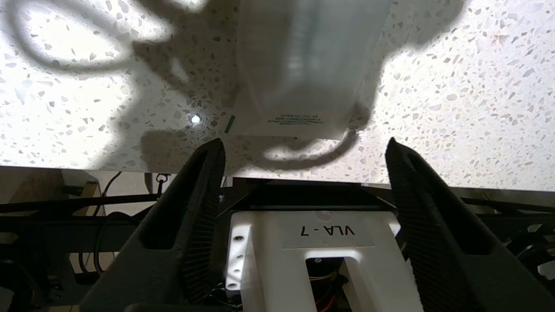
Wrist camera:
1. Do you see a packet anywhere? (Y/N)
Y.
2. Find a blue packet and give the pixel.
This photo doesn't show any blue packet.
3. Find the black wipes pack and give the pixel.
I don't see the black wipes pack anywhere in the frame.
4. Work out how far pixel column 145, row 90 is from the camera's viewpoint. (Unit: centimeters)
Somewhere near 16 cm.
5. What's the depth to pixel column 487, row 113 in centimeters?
20 cm, roughly.
